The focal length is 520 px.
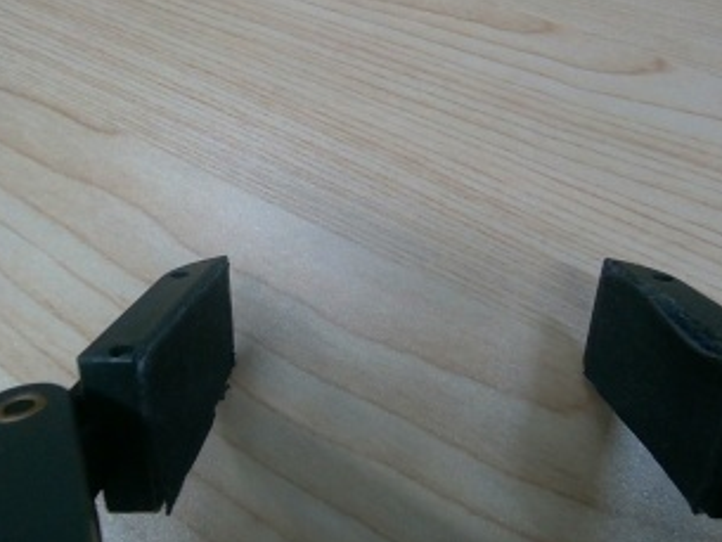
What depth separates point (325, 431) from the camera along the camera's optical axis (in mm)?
98

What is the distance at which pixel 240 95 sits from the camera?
140 mm

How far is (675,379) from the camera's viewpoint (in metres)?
0.068

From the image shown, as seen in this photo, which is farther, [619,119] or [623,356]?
[619,119]

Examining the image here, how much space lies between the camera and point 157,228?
0.393 ft

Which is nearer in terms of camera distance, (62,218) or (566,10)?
(62,218)

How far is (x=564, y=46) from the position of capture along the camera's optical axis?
14.9cm

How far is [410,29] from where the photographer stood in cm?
15.3

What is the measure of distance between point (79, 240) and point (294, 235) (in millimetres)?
50

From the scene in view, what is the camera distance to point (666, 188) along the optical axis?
125mm

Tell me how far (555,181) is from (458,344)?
50mm

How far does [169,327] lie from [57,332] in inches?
2.13

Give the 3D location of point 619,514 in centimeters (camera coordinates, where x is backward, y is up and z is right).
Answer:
(-9.1, -4.3, 4.6)

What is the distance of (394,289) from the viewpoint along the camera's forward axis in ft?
0.368

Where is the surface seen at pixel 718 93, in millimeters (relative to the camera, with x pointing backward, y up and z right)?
(-140, 49, 98)

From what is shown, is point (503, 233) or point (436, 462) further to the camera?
point (503, 233)

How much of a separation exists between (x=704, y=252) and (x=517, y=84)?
0.064m
